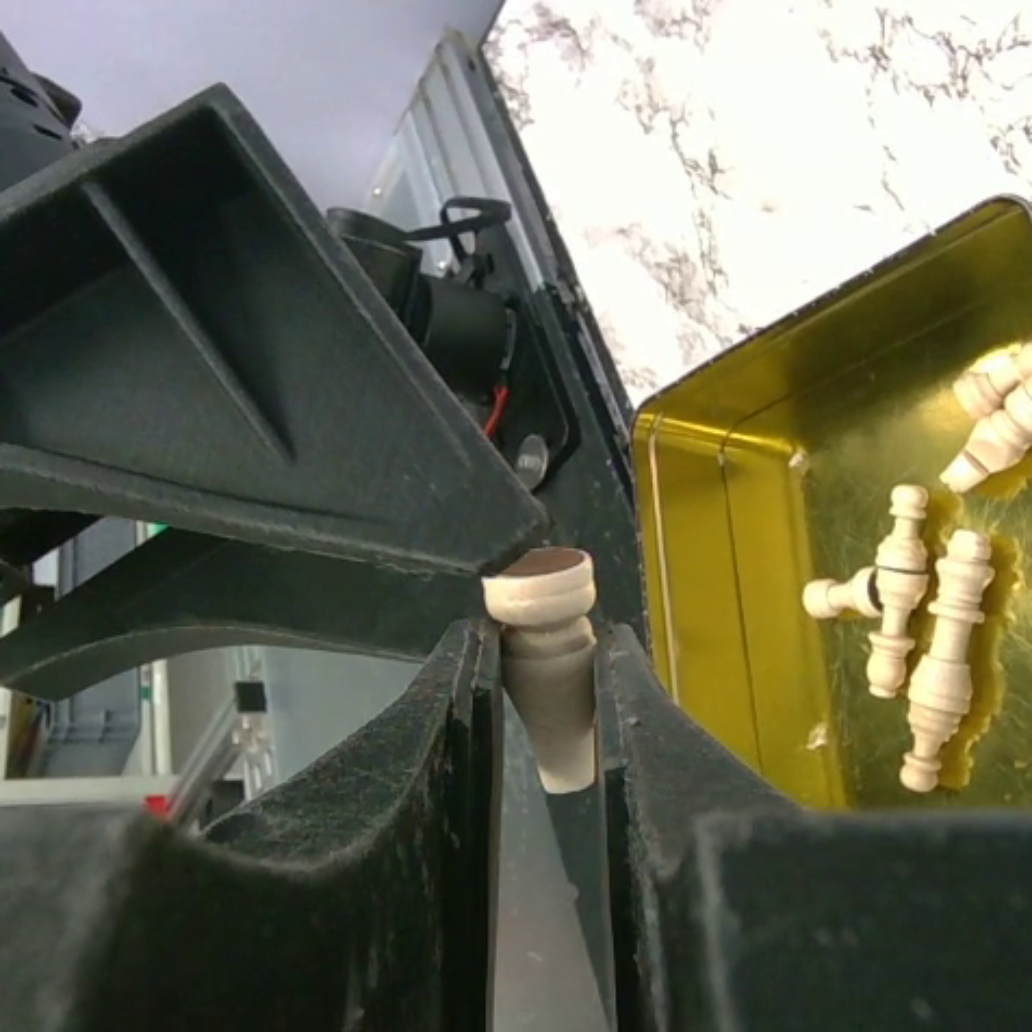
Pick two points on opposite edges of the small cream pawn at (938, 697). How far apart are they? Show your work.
Real size ≈ 8.1 cm
Edge pixels: (920, 789), (972, 532)
Size in the image = √((972 − 920)² + (789 − 532)²) = 262 px
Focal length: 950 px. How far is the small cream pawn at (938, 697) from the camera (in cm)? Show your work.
Depth = focal length × real size ÷ size in the image = 950 × 8.1 ÷ 262 = 29.4 cm
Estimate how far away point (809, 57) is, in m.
0.385
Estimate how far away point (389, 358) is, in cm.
13.3
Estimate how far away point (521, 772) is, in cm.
49.4
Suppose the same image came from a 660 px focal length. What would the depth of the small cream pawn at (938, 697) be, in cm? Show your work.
Depth = focal length × real size ÷ size in the image = 660 × 8.1 ÷ 262 = 20.4 cm
